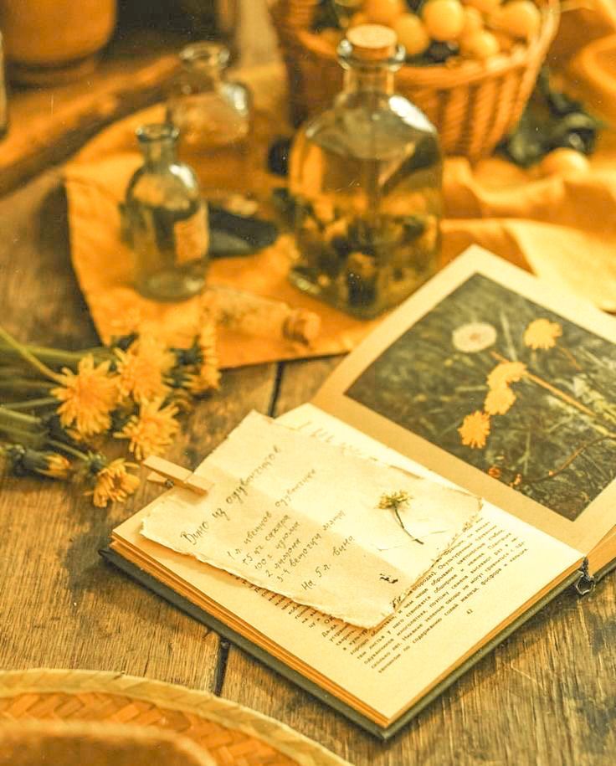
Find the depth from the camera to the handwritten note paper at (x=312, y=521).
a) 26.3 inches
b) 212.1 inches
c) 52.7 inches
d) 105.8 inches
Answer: a
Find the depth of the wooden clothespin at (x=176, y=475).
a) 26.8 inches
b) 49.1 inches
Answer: a
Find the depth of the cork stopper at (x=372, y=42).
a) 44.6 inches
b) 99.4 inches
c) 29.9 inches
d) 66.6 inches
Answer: c
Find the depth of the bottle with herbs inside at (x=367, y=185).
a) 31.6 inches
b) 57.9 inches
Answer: a
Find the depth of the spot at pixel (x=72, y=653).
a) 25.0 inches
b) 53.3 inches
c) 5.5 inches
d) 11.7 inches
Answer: a
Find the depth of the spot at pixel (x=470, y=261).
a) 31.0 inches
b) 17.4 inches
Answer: a
